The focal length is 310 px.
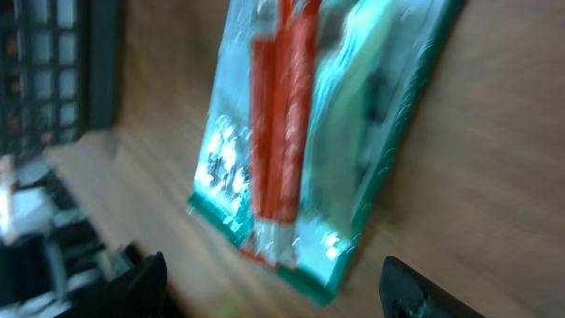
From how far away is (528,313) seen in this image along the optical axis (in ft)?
0.448

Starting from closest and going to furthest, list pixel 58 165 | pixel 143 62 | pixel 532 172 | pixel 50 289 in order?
pixel 532 172 < pixel 143 62 < pixel 58 165 < pixel 50 289

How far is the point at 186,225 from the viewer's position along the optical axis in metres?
0.300

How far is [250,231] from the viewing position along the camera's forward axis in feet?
0.726

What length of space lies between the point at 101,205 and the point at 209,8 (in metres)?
0.344

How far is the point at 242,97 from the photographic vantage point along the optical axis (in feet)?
0.666

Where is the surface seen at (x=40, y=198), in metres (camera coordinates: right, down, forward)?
(-1.539, 0.251, 1.871)

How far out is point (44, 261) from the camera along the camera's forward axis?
1863 millimetres

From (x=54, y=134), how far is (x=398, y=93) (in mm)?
352

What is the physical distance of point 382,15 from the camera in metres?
0.123

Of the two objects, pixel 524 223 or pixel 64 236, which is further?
pixel 64 236

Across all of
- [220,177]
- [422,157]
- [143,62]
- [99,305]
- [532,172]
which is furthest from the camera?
[143,62]

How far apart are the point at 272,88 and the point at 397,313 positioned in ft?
0.323

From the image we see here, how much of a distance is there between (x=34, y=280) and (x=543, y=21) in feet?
8.060

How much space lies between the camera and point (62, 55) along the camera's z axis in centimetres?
29.7

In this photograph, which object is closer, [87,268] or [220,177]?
[220,177]

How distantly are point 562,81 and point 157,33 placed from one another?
295 mm

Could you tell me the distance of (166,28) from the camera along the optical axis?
0.275 m

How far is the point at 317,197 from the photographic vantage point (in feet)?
0.463

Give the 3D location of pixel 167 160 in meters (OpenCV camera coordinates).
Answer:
(-0.116, 0.002, 0.304)

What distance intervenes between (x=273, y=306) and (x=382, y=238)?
0.114m

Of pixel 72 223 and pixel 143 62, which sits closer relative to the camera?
pixel 143 62

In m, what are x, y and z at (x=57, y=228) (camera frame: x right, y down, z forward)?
(-1.444, 0.446, 1.891)
